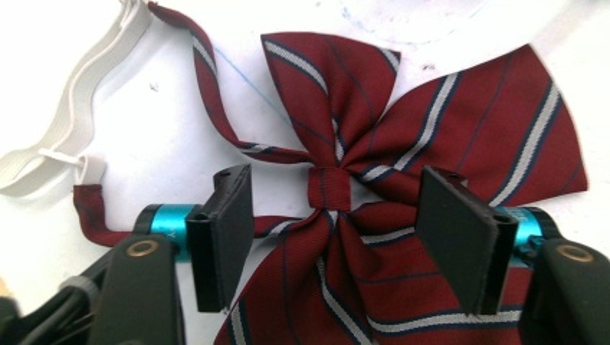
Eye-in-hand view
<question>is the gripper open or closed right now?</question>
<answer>it's open</answer>
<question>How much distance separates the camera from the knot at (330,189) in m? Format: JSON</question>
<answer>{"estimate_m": 0.114}</answer>
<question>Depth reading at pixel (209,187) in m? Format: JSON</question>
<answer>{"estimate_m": 0.132}</answer>
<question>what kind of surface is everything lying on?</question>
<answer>it's a white surface with a few small marks on it.</answer>
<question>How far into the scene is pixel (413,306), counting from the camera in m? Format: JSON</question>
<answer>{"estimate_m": 0.113}</answer>
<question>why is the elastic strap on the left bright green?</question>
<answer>it's not green, it's off-white</answer>
